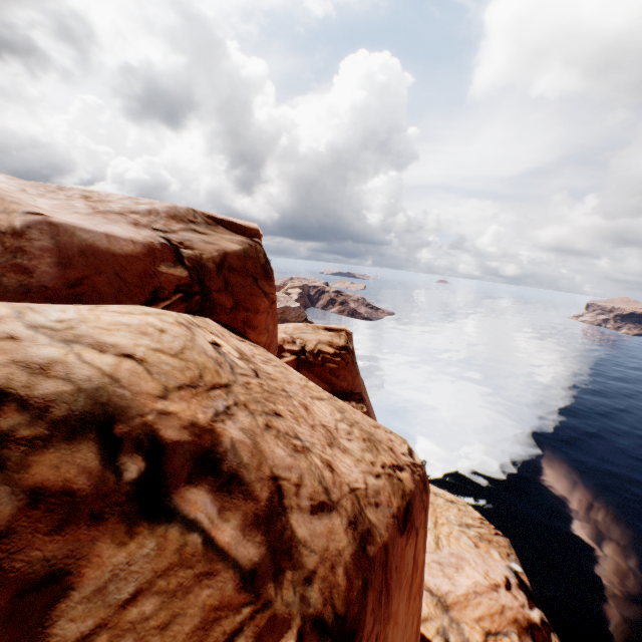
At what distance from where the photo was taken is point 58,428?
2934 millimetres

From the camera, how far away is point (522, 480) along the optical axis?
4275 centimetres

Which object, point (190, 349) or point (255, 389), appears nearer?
point (190, 349)

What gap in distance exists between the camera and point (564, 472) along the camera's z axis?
45.4 metres

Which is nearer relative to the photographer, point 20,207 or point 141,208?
point 20,207

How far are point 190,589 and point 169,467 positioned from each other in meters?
1.09

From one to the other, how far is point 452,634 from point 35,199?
18.7m

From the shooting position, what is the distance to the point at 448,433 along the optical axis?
2058 inches

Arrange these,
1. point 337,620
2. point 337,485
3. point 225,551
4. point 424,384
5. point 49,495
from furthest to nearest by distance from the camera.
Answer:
point 424,384 → point 337,485 → point 337,620 → point 225,551 → point 49,495

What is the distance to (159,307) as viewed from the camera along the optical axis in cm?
796

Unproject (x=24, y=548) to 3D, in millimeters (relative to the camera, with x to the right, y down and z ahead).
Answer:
(-2164, 1659, 2344)

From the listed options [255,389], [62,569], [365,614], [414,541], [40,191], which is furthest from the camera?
[40,191]

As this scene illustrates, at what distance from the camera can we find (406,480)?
7922 mm

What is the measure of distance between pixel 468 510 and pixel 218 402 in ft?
55.8

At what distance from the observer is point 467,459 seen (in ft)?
151

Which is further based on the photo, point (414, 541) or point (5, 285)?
point (414, 541)

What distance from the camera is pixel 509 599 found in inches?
470

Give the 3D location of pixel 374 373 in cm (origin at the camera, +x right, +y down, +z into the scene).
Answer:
(1241, 1218, 7425)

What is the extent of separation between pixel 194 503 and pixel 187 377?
6.38 ft

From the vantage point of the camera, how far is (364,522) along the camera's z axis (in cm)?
540

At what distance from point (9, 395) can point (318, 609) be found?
3.88m

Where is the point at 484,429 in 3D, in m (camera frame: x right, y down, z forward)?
(27.77, 18.54, 54.69)

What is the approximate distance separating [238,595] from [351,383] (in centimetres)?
2632
